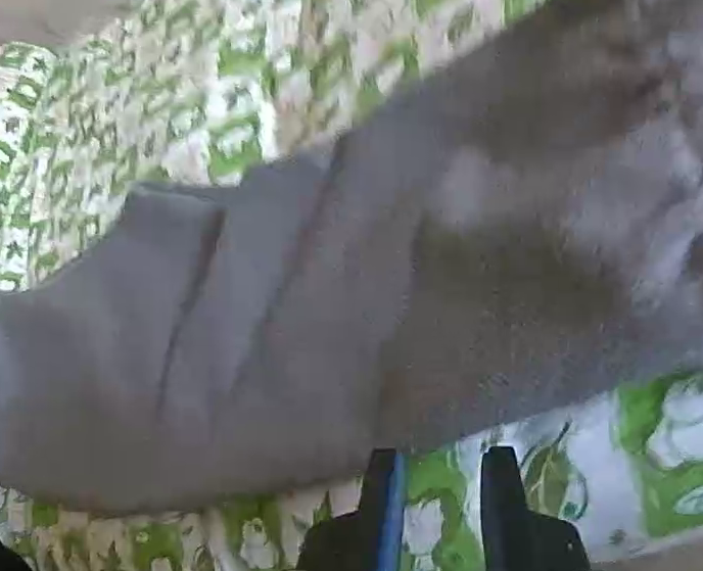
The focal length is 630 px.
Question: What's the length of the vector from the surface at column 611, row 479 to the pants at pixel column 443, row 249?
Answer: 0.08 meters

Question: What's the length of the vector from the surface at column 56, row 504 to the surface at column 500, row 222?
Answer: 0.30 meters

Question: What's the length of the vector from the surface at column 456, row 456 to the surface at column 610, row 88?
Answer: 0.11 meters

